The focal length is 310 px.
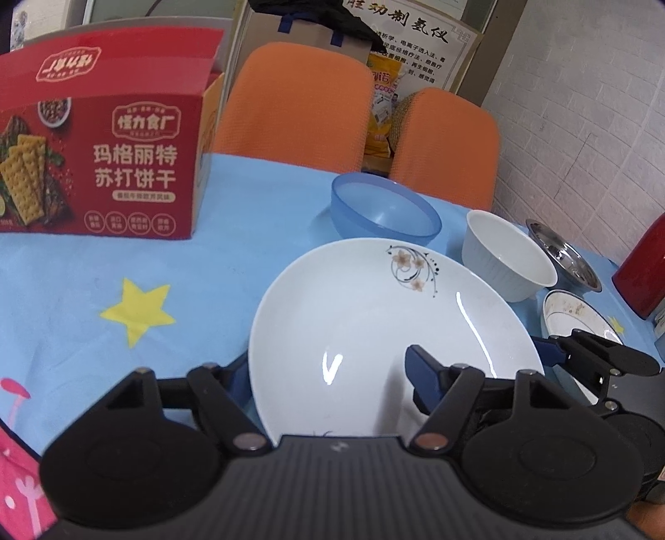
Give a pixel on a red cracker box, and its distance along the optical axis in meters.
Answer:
[124,158], 0.144 meters

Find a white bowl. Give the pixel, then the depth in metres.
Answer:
(506, 253), 0.308 metres

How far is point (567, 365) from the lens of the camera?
0.506 ft

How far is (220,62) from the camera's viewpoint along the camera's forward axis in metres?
0.203

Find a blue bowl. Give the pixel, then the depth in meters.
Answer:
(386, 212), 0.294 meters

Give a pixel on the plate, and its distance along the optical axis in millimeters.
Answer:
(353, 312), 181 millimeters

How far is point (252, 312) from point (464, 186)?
828 millimetres

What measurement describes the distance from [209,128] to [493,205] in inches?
41.87

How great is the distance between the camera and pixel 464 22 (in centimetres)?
82.5

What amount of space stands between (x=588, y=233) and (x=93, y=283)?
0.964 metres

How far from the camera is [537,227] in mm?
350

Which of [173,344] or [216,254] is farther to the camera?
[216,254]

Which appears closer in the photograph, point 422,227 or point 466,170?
point 422,227

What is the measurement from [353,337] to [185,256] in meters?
0.124

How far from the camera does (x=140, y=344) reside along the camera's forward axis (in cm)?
13.4

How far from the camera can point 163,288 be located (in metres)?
0.166

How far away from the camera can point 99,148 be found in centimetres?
13.3

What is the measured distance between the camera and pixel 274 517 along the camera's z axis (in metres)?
0.038

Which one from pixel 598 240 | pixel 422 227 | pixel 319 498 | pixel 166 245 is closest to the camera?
pixel 319 498

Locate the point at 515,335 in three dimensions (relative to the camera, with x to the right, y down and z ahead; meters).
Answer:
(0.110, 0.038, 0.175)

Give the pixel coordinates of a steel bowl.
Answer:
[560, 258]

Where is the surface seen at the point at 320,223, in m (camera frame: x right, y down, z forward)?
(-0.020, -0.046, 0.266)
